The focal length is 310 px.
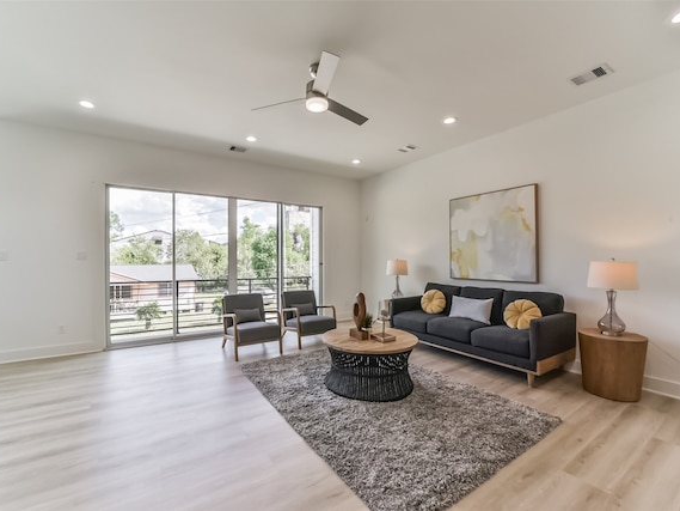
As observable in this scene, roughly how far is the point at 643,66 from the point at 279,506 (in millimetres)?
4441

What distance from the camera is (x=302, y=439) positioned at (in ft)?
7.15

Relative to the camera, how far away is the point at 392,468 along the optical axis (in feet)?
6.18

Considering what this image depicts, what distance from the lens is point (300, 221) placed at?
6.04 metres

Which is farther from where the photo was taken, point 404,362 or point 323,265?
point 323,265

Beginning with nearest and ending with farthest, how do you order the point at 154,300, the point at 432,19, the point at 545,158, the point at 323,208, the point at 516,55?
the point at 432,19, the point at 516,55, the point at 545,158, the point at 154,300, the point at 323,208

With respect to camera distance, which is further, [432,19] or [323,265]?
[323,265]

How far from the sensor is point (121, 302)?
4417 mm

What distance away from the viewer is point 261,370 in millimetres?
3452

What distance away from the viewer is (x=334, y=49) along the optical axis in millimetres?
2482

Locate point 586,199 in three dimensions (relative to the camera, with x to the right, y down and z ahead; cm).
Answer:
(272, -62, 352)

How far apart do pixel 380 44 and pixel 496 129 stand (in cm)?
246

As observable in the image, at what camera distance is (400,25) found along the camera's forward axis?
2247 millimetres

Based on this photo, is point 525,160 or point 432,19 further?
point 525,160

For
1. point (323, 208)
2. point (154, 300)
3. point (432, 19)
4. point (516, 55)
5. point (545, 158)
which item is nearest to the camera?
point (432, 19)

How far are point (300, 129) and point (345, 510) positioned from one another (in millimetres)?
3887

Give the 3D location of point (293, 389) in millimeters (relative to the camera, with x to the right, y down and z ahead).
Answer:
(-461, 1302, 2966)

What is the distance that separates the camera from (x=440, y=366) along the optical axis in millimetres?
3708

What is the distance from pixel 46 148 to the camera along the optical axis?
3881 mm

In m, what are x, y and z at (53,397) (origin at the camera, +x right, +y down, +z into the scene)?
(-2.68, 1.32, 2.74)

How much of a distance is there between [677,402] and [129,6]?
534 centimetres

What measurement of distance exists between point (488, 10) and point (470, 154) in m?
2.69

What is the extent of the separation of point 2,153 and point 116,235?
60.2 inches
